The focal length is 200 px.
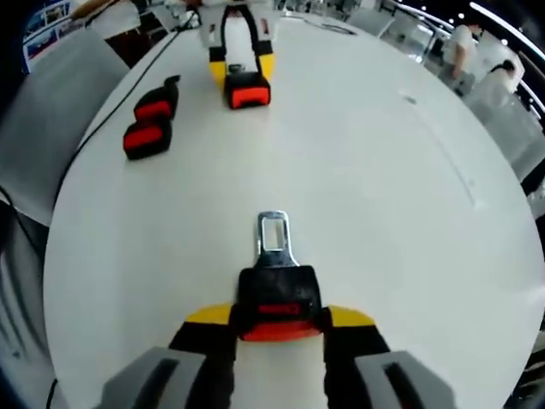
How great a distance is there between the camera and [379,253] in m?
0.15

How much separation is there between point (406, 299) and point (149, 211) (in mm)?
234

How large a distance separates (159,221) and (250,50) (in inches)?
16.28

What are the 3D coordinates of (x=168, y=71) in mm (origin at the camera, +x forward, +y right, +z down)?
(298, -200, -263)

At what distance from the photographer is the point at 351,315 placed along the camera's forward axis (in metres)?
0.09

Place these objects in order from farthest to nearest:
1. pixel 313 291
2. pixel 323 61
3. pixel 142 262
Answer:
pixel 323 61 → pixel 142 262 → pixel 313 291

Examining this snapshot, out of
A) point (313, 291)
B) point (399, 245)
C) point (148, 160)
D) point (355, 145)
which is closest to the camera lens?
point (313, 291)

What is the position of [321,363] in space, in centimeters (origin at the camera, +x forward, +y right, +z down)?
(10.8, 3.5, 11.0)

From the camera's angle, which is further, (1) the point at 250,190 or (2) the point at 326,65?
(2) the point at 326,65

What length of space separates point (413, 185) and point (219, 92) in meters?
0.28

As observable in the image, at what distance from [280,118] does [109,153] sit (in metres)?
0.21

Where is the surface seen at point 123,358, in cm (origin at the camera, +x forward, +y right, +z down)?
(9.1, -11.7, 11.7)

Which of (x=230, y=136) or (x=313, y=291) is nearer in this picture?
(x=313, y=291)

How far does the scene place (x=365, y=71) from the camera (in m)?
0.36

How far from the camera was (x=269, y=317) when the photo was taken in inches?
3.96

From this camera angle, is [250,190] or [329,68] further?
[329,68]

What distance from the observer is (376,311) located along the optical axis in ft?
0.42

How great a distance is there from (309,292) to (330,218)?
71 mm

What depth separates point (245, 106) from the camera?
0.738 feet

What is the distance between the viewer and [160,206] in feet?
0.52

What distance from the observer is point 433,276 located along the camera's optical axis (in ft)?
0.47

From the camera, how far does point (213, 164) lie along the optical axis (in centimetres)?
18.3

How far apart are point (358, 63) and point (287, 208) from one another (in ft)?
1.53
